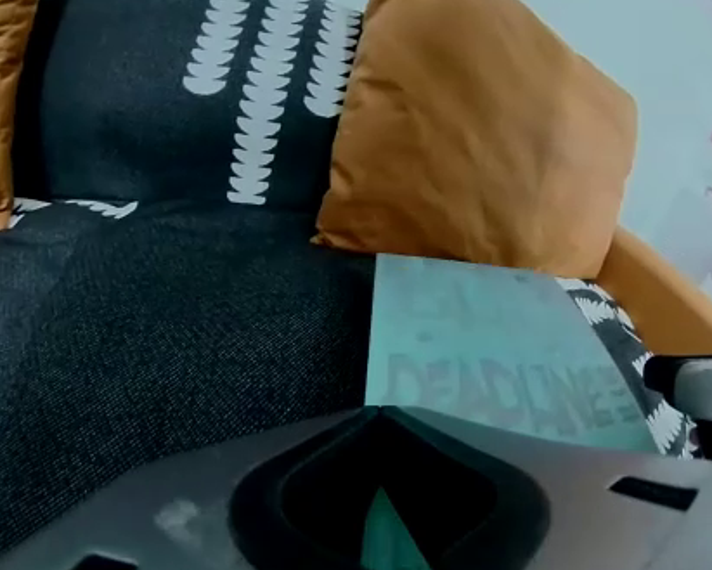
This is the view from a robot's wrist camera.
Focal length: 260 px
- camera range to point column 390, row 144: 21.4 cm
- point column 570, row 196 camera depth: 26.3 cm
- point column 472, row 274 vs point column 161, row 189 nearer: point column 472, row 274
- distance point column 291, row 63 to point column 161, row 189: 20.1 cm
